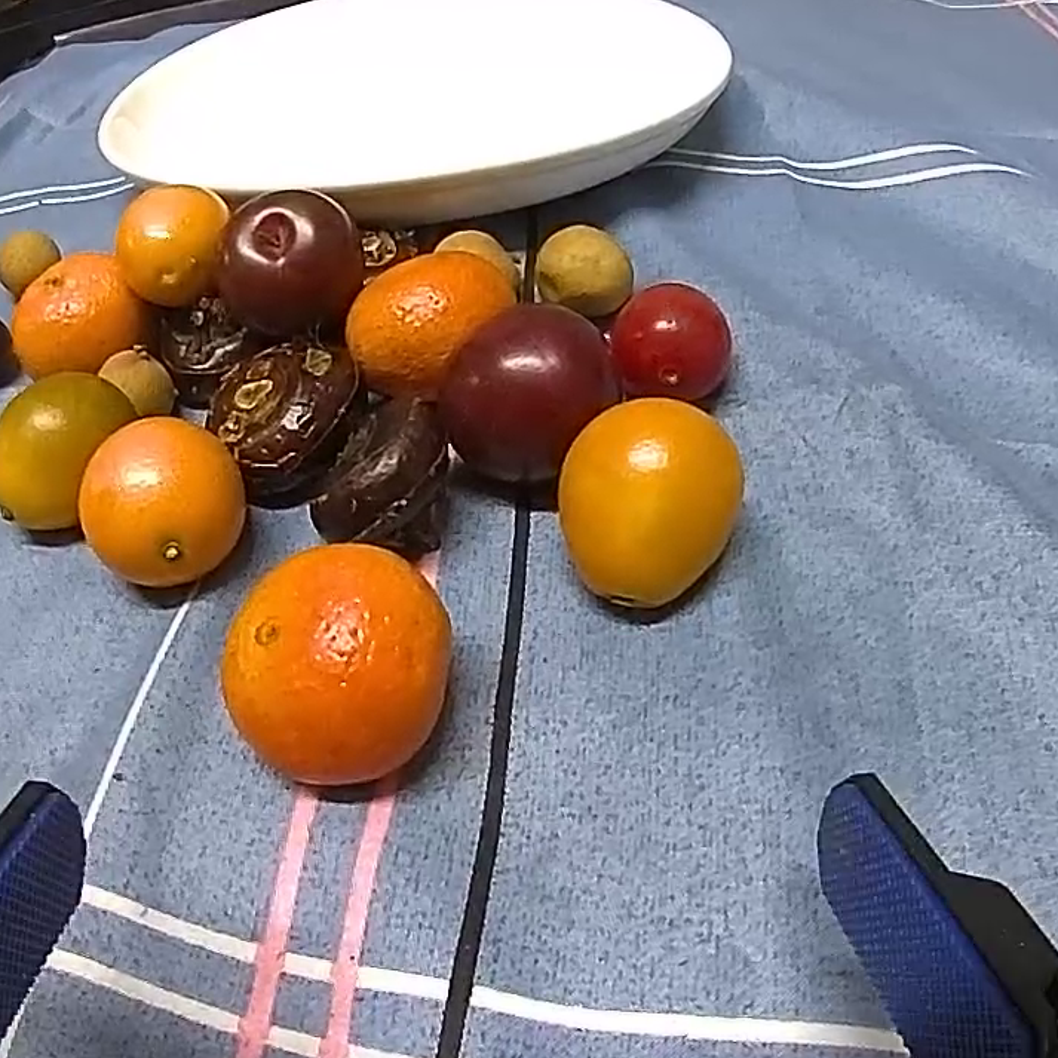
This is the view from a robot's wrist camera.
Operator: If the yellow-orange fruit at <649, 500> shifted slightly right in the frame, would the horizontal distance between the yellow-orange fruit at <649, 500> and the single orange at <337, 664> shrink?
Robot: no
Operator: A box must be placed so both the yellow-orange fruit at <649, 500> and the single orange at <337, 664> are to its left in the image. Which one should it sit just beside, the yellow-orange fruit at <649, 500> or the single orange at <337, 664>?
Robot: the yellow-orange fruit
